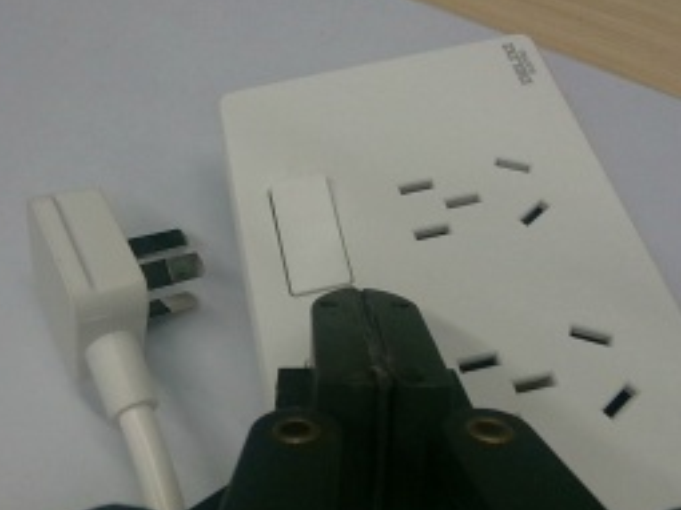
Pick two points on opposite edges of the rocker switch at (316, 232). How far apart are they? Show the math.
True span ~ 1.4 cm
Opposite edges: (278, 241), (338, 228)
Span in the image = sqrt((338 - 278)**2 + (241 - 228)**2) = 61 px
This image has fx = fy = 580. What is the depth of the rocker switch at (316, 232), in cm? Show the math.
Distance from the camera = focal length * true span / span in the image = 580 * 1.4 / 61 = 13.3 cm
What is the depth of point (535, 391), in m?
0.112
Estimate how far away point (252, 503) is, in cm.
6.0
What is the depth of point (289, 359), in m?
0.101
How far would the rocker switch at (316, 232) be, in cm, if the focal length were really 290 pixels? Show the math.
Distance from the camera = focal length * true span / span in the image = 290 * 1.4 / 61 = 6.7 cm
